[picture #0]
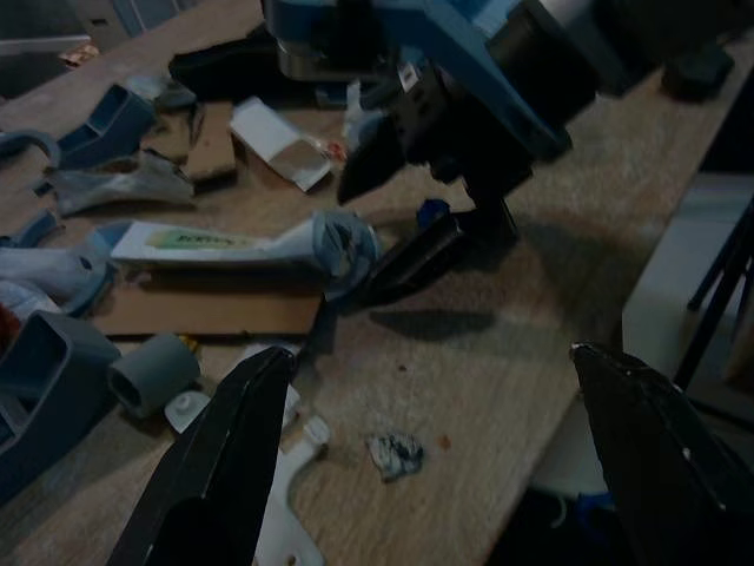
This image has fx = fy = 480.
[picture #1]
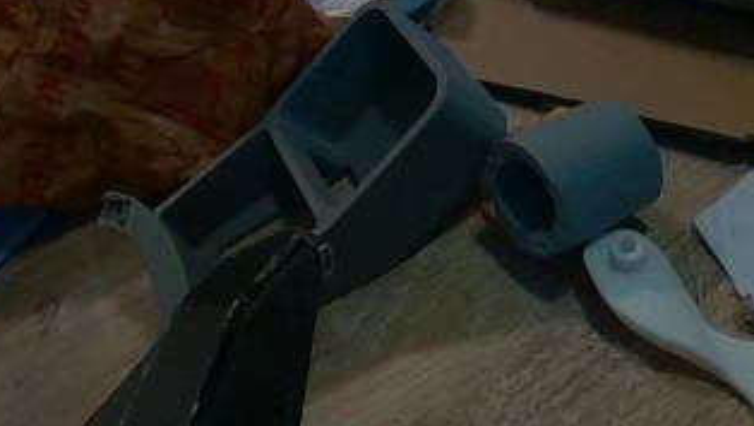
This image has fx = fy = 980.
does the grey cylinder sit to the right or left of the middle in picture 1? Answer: Right
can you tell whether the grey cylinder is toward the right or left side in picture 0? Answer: Left
